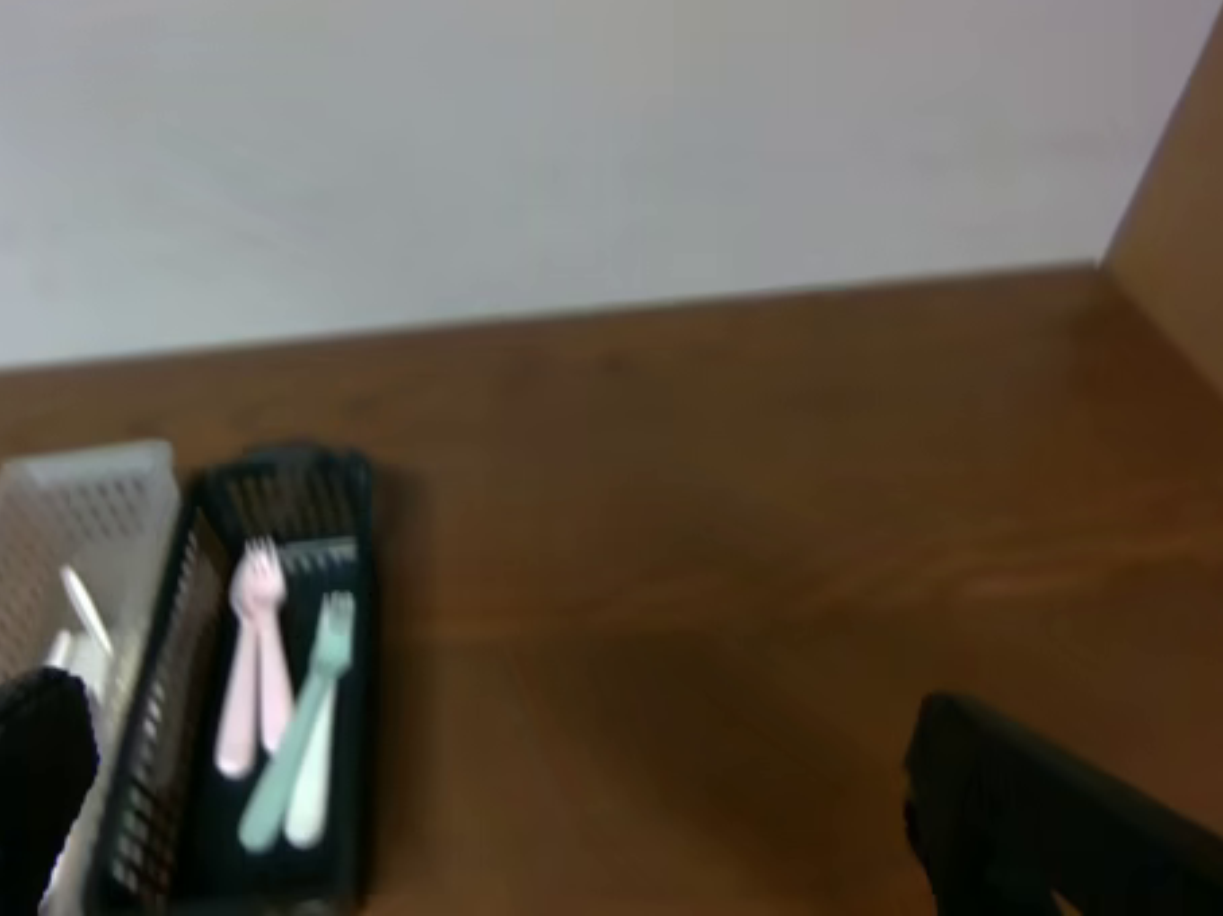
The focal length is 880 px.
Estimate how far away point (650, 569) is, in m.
0.606
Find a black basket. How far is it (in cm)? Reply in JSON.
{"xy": [289, 497], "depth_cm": 60.9}
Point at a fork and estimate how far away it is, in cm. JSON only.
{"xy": [329, 656], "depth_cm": 55.9}
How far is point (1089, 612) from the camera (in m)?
0.547
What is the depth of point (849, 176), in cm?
72.0
